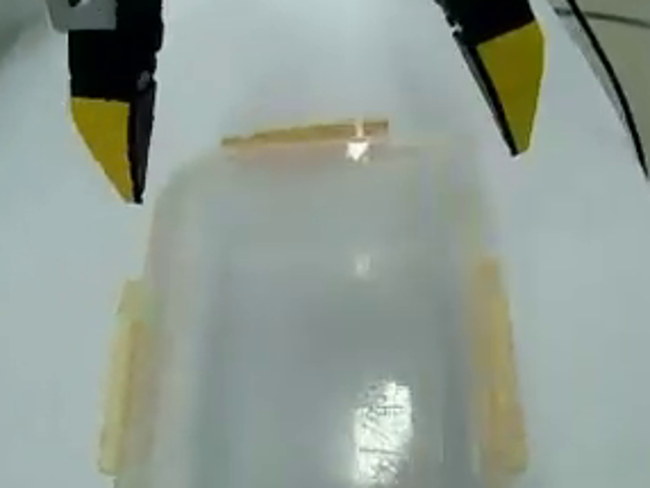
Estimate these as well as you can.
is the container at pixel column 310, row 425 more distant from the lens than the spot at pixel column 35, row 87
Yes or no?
no

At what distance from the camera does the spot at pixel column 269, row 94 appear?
29 cm

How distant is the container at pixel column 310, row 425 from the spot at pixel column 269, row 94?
20 cm

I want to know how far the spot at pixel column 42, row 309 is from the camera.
23 cm

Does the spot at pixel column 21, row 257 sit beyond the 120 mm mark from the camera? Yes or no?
yes

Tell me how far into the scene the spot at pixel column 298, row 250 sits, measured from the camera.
23 cm

